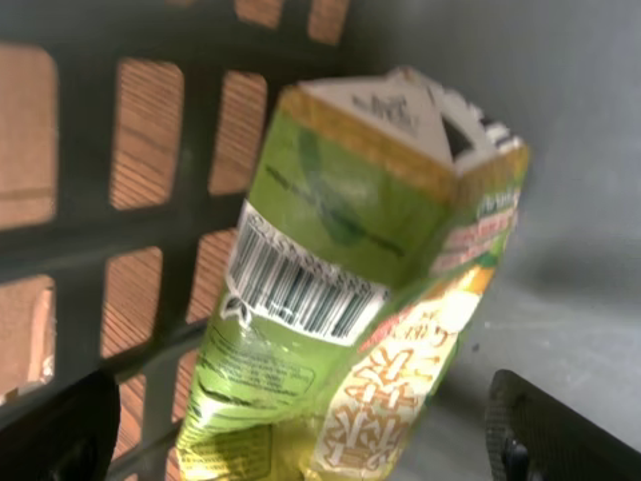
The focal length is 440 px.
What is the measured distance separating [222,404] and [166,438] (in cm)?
2.8

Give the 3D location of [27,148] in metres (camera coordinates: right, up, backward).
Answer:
(-0.041, 0.013, -0.058)

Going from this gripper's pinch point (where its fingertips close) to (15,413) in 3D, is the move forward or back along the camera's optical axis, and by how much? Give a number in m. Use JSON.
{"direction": "back", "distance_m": 0.020}

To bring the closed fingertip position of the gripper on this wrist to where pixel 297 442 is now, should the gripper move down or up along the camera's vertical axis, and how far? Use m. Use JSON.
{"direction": "down", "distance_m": 0.023}

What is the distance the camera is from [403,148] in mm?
72

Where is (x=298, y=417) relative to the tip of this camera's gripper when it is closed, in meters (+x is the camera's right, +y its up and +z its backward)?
(0.001, -0.014, -0.022)

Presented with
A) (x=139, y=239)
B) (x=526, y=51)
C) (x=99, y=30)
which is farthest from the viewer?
(x=526, y=51)

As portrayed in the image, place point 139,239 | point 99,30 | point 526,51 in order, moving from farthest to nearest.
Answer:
point 526,51, point 139,239, point 99,30

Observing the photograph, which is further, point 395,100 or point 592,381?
point 592,381

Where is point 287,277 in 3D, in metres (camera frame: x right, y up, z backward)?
(-0.006, -0.007, -0.083)

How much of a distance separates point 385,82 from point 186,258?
55mm

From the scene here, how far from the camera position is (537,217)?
0.373 feet

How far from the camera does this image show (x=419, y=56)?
4.60 inches

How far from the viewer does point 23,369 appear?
2.85 inches

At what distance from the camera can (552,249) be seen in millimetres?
114

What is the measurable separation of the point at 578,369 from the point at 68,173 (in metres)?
0.13

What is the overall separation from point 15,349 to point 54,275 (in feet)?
0.05

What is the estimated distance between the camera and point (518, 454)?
2.89 inches

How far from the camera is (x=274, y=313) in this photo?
0.289ft

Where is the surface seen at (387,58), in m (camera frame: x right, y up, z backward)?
(0.018, 0.050, -0.119)

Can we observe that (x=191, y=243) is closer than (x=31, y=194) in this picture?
No

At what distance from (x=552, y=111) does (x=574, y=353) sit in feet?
0.20

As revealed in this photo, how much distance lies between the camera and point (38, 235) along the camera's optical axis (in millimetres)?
65

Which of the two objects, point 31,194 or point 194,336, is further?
point 194,336

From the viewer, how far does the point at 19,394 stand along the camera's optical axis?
0.07m

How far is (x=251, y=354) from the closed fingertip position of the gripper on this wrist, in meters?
0.01
